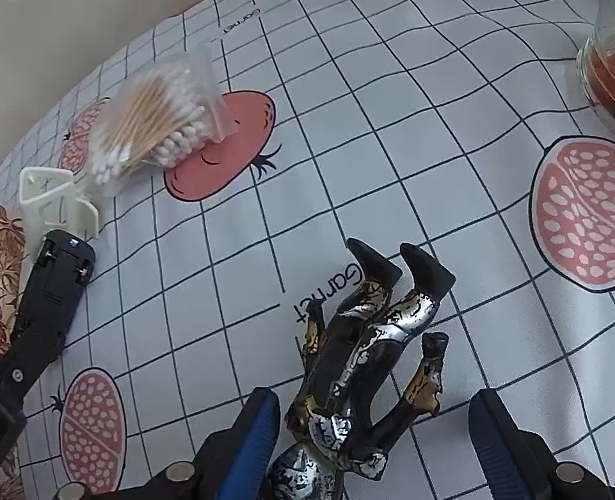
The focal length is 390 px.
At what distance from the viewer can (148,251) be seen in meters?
0.188

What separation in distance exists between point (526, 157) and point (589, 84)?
0.050 m

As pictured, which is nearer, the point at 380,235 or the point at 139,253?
the point at 380,235

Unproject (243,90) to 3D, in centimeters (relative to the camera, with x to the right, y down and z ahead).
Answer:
(-3.8, -9.0, 20.6)

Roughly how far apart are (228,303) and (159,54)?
0.223 metres

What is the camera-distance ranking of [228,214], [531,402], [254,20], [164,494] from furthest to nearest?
[254,20]
[228,214]
[531,402]
[164,494]

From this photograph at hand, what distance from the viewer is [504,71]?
0.503 feet

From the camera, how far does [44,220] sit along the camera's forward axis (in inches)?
7.10

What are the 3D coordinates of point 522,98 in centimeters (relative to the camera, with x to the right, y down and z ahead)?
(9.2, -7.0, 14.5)

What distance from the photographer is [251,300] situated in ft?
0.514

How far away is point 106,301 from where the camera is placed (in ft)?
0.623

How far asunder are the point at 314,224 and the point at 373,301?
57mm

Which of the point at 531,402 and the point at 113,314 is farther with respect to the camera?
the point at 113,314

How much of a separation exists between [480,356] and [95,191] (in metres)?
0.206

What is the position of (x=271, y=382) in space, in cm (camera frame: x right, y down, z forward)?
(-1.5, 5.0, 14.2)

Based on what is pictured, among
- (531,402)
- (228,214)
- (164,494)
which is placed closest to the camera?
(164,494)

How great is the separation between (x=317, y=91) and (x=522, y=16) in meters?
0.123

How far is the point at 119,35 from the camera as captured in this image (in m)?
0.327

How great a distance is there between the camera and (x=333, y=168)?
166 millimetres

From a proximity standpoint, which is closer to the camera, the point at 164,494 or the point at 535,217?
the point at 164,494

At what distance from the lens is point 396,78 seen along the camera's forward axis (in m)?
0.173

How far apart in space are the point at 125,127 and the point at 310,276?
0.460ft

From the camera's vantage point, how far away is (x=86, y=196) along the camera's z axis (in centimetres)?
20.2
